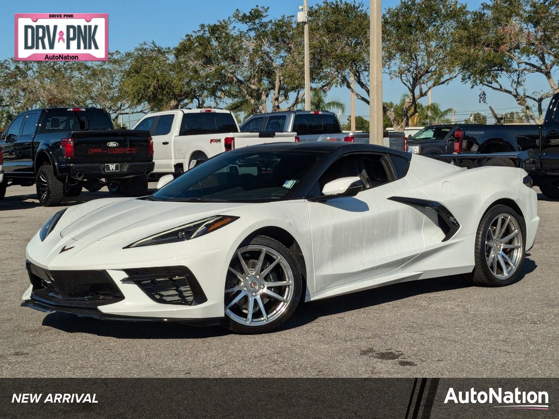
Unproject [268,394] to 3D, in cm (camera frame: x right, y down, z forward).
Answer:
(-6, 101, 395)

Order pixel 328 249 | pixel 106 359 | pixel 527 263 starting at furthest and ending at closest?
pixel 527 263, pixel 328 249, pixel 106 359

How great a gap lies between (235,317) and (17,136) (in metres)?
13.5

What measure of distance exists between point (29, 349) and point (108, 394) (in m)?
1.17

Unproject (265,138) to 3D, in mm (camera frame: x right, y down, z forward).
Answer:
(-309, -1546, 15719)

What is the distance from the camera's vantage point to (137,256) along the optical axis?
4777 mm

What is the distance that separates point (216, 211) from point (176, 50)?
134 feet

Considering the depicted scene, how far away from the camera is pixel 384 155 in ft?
20.7

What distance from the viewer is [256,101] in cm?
4412

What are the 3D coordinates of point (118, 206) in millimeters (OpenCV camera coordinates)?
(-1301, -24, 5832)

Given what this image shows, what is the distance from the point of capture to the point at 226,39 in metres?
42.6

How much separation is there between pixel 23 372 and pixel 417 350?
8.18ft

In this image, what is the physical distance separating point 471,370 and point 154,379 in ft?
6.18

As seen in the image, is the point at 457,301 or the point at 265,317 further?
the point at 457,301

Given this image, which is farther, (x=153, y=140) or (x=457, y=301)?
(x=153, y=140)

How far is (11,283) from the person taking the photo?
7242 mm

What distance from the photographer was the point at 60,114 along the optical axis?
54.3 ft

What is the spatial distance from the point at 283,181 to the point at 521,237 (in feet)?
8.46

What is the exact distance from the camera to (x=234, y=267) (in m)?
5.03

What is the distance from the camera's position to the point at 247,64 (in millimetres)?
42719

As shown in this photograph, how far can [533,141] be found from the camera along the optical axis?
59.3 ft

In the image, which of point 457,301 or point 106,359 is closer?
point 106,359

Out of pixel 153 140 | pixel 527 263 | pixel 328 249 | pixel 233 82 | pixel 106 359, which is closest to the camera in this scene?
pixel 106 359
